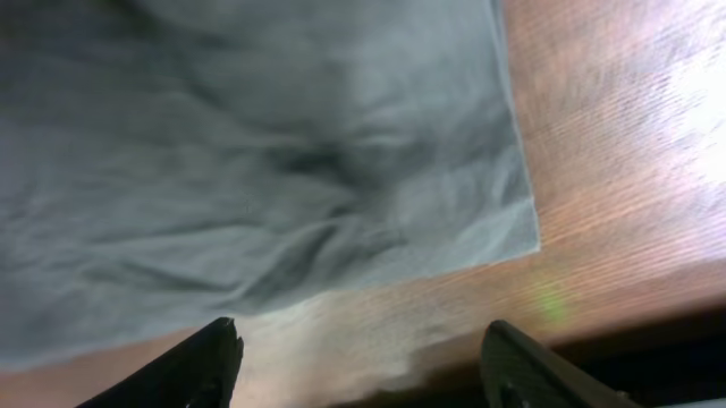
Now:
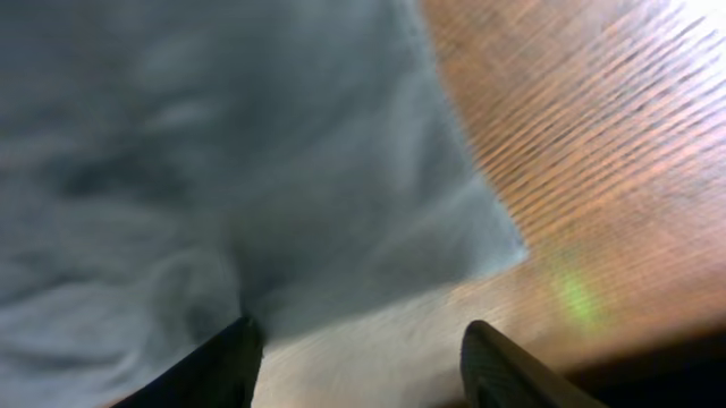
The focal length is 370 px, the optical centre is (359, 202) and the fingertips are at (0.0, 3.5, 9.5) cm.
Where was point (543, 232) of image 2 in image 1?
[548, 242]
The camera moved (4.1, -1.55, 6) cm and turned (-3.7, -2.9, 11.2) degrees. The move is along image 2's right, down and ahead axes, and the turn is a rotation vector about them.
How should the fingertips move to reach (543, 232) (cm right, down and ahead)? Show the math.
In image 1: (548, 242)
Lens distortion: small
With the camera's turn undone = (548, 242) rotated by (3.7, 2.9, -11.2) degrees = (574, 179)
Shift in y = 179 − 232 = -53 px
Pixels from centre = 179 − 202 = -23 px
Depth = (focal length × move down − pixels from centre × move ahead) / shift = (370 × (-1.55) − (-23) × 6) / (-53) = (-573.5 − (-138)) / (-53) = -435.5 / (-53) = 8.2 cm
Right of the camera = (x − centre x) × depth / focal length = (543 − 359) × 8.2 / 370 = 4.1 cm
Down from the camera = (y − centre y) × depth / focal length = (232 − 202) × 8.2 / 370 = 0.7 cm
From the fingertips = (right, down, depth) − fingertips = (4.1, 0.7, 8.2) − (0.0, 3.5, 9.5) = (4.1, -2.8, -1.3) cm
Between the fingers? no
